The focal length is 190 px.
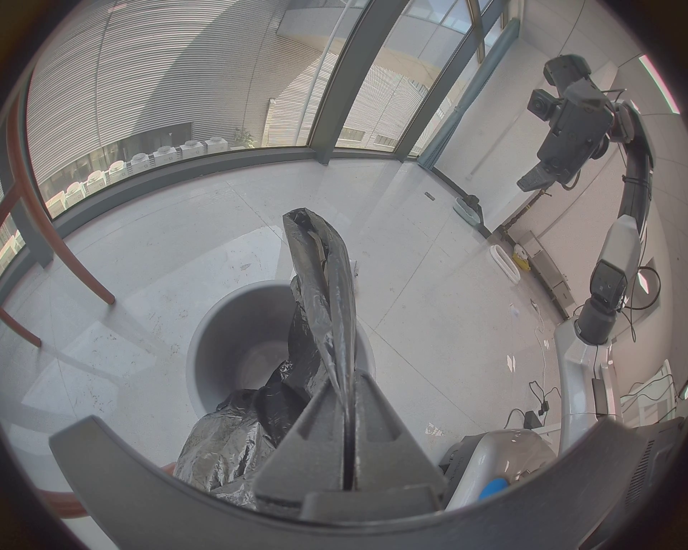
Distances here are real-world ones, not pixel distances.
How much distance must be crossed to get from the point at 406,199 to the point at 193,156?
1345 mm

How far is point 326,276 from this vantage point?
0.331ft

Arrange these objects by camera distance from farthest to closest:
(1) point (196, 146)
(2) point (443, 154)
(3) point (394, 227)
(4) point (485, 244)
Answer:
(2) point (443, 154) → (4) point (485, 244) → (3) point (394, 227) → (1) point (196, 146)

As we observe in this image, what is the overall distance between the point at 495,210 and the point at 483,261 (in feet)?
3.21

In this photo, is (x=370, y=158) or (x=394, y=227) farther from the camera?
(x=370, y=158)

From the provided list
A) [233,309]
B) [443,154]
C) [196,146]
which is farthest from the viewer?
[443,154]

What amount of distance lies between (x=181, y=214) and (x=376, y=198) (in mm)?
1001

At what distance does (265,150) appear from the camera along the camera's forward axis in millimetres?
851

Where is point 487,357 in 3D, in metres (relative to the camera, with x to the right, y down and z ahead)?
(0.659, 0.372, 0.678)

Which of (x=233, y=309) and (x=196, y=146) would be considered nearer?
(x=233, y=309)

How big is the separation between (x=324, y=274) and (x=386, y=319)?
54.4cm

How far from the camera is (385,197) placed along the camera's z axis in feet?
3.81

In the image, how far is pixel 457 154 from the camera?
2166 mm

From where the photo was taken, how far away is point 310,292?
97 mm

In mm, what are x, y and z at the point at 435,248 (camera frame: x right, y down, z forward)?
(539, -159, 1023)

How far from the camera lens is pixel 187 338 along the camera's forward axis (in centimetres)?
34.4

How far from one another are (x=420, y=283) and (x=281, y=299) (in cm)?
66.9

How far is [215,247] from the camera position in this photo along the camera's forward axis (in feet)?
1.66

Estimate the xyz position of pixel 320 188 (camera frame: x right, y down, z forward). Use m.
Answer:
(-0.121, -0.452, 0.913)

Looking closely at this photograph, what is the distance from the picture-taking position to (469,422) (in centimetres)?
46.3

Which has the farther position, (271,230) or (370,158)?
(370,158)

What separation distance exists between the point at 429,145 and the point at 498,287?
2195mm

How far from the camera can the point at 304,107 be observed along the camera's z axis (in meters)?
0.81
